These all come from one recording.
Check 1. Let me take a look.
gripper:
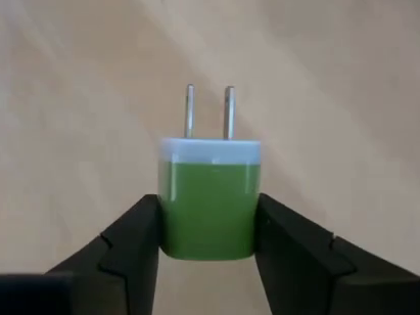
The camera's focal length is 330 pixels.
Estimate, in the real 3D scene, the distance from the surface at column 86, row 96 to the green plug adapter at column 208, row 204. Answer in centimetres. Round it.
14
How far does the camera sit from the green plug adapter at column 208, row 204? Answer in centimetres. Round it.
9
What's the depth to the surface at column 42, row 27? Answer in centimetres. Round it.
21
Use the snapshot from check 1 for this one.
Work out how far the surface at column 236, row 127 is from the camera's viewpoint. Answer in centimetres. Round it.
18
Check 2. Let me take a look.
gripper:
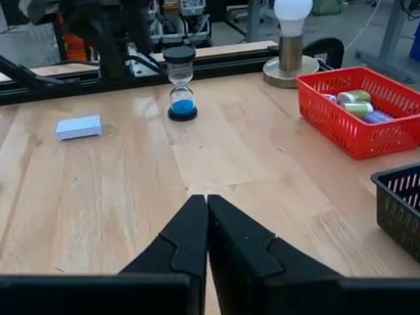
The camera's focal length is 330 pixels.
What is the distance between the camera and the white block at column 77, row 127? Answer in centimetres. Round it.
45
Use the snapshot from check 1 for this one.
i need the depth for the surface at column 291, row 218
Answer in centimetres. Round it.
9
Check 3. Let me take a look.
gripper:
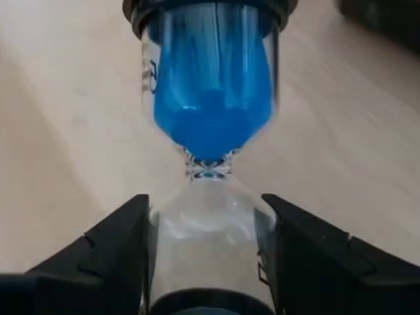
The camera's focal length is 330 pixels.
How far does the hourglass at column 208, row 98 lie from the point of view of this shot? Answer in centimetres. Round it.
8
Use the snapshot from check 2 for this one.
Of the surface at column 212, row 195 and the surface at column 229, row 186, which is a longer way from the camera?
surface at column 229, row 186
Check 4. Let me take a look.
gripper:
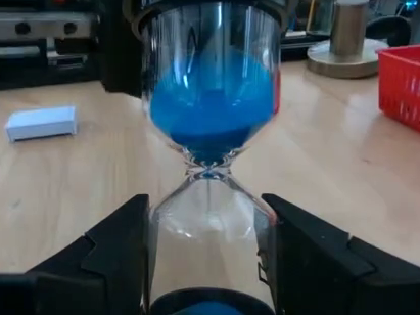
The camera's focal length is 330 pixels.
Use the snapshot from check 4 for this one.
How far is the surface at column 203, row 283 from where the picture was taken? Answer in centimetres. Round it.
7
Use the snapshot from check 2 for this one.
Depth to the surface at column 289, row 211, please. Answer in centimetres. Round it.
35
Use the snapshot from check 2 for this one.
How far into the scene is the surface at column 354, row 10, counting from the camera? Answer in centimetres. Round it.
419
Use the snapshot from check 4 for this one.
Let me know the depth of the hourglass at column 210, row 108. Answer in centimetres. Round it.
8
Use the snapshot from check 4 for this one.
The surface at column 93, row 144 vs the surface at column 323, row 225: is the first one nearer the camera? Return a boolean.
false
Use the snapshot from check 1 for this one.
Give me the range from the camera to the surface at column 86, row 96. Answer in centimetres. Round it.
19
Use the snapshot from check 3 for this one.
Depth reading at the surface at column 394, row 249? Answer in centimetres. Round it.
14
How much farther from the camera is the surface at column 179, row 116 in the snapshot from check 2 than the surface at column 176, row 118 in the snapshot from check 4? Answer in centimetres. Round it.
41
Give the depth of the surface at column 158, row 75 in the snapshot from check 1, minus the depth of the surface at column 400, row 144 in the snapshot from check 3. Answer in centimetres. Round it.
4
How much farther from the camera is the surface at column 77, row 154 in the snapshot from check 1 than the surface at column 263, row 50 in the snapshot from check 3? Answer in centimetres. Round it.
10
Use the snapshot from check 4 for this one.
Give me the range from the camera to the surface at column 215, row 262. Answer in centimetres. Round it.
8
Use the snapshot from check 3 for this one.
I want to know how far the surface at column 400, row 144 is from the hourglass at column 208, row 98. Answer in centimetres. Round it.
11
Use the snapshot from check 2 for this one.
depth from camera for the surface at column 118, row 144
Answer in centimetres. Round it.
45
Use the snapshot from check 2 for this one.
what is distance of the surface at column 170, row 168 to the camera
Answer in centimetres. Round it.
40
